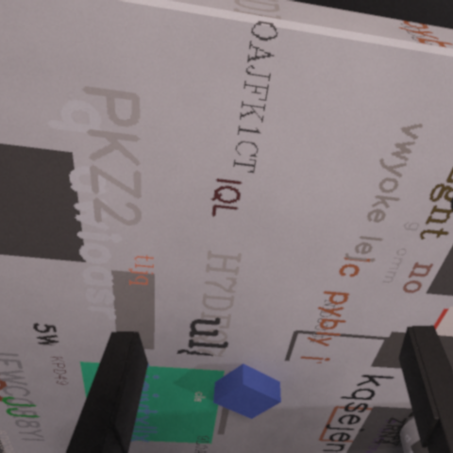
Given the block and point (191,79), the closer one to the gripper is point (191,79).
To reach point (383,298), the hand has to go right.
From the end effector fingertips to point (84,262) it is 5 in.
